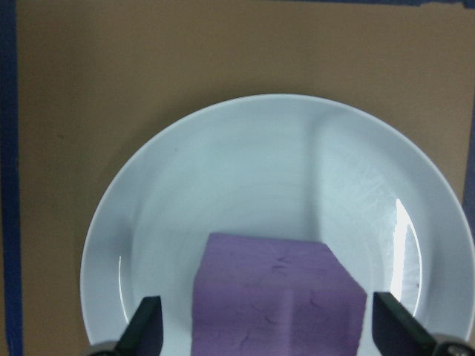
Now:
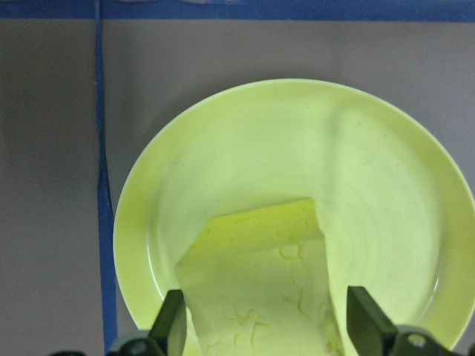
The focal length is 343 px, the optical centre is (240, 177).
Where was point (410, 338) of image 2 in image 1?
on the gripper
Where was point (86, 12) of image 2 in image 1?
out of view
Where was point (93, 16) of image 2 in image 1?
out of view
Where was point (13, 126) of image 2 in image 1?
out of view
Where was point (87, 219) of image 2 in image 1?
out of view
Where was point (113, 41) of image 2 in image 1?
out of view
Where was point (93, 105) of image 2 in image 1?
out of view
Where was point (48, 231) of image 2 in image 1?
out of view
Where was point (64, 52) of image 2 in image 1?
out of view
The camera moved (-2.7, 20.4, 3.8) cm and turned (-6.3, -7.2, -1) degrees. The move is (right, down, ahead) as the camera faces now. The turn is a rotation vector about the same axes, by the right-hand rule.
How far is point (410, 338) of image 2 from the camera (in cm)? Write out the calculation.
Match in image 1: it moves with the camera, so can't triangulate
Depth by eye ≈ 11.0 cm
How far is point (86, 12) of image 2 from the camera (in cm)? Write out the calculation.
Match in image 1: out of view, so can't triangulate
Depth by eye ≈ 18.8 cm
